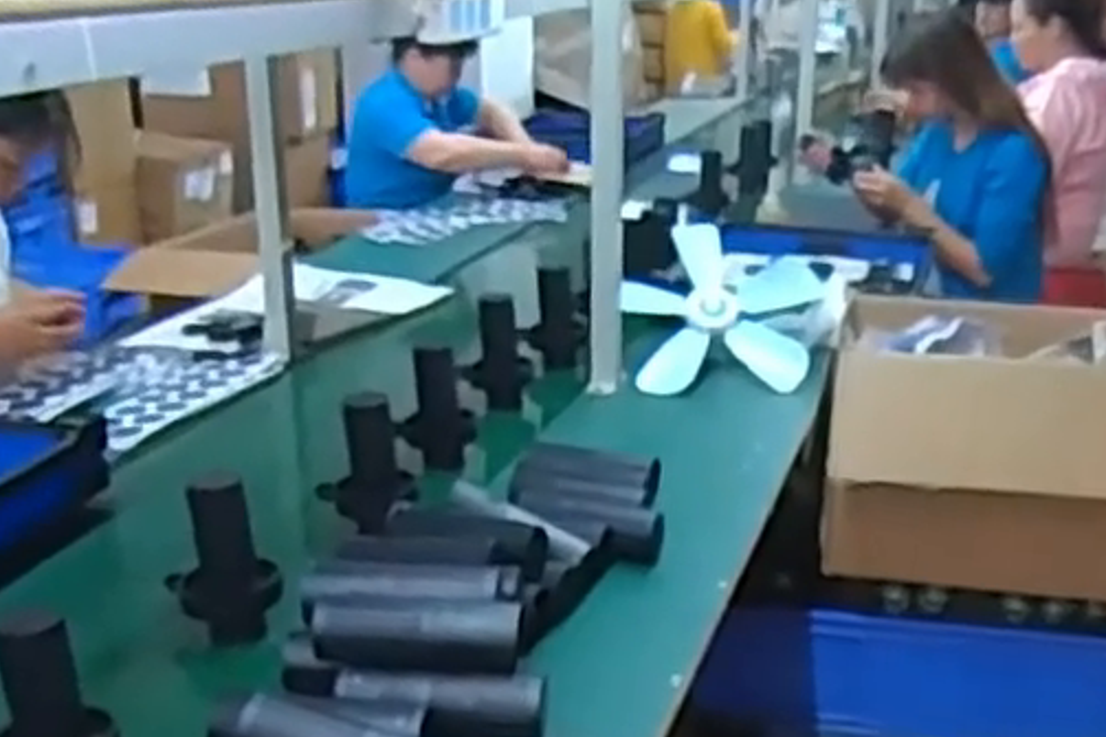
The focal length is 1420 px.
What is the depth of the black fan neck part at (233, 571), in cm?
140.5
